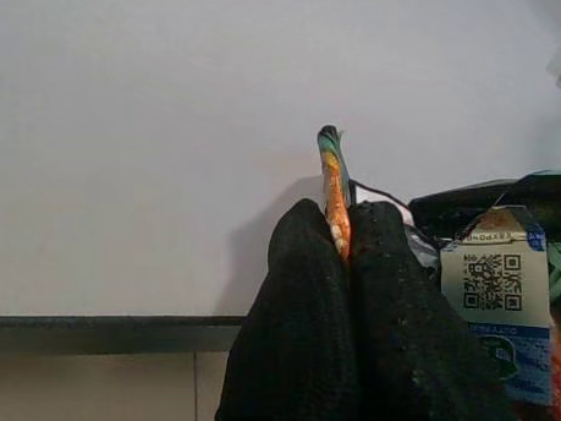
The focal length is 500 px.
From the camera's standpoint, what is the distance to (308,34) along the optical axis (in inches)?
6.16

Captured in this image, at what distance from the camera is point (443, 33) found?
0.184 m

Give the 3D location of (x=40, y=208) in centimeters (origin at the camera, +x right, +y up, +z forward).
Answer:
(-4.7, 0.0, 9.9)

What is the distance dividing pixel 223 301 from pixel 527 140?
12.1cm

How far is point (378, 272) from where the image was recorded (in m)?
0.071

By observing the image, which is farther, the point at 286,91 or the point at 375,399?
the point at 286,91

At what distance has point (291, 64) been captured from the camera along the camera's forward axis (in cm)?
14.6

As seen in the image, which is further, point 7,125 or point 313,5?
point 313,5

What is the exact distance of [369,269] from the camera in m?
0.072

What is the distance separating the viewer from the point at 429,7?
19.1cm

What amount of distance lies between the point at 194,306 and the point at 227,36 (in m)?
0.083

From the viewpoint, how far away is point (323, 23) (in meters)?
0.162

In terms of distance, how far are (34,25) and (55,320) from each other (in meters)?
0.077

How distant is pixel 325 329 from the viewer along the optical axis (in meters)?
0.061

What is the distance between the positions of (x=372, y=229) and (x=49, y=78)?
0.084 meters

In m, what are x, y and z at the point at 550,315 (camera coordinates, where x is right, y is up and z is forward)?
(0.047, -0.018, 0.085)

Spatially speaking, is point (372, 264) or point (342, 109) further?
point (342, 109)

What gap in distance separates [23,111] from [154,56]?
0.119 ft

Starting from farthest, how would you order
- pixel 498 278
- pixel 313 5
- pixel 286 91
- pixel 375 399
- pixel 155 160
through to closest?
pixel 313 5, pixel 286 91, pixel 155 160, pixel 498 278, pixel 375 399

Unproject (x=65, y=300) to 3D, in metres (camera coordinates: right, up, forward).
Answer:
(-0.039, -0.016, 0.092)

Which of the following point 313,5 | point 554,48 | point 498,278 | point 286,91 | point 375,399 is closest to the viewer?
point 375,399

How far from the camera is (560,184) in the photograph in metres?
0.083

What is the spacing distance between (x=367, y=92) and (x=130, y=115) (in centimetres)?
7.1
